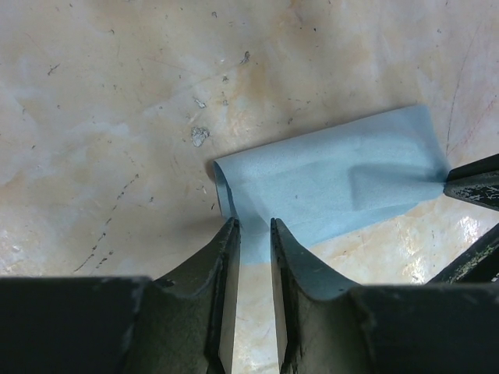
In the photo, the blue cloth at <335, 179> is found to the right of the gripper.
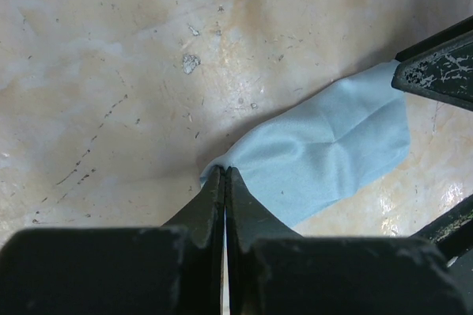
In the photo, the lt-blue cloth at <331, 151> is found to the right of the gripper.
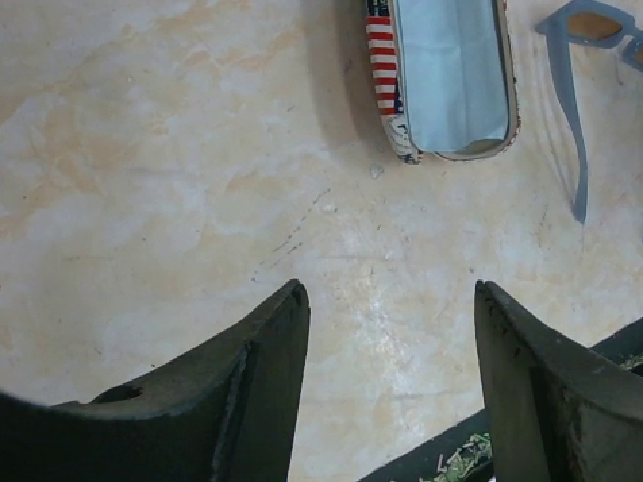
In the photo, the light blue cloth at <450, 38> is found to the right of the gripper.
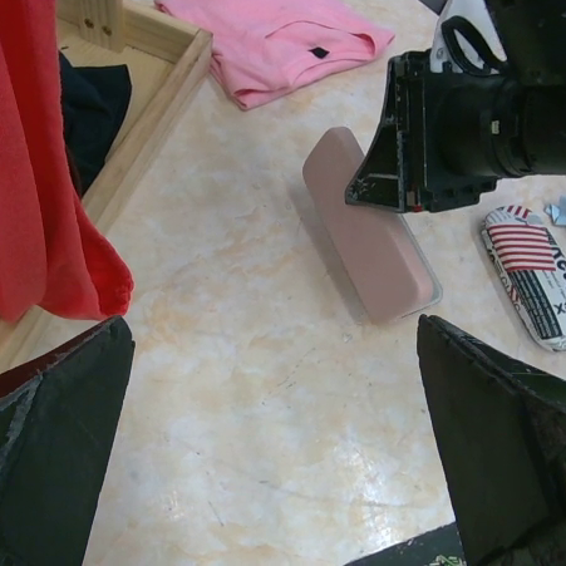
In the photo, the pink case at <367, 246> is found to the right of the gripper.
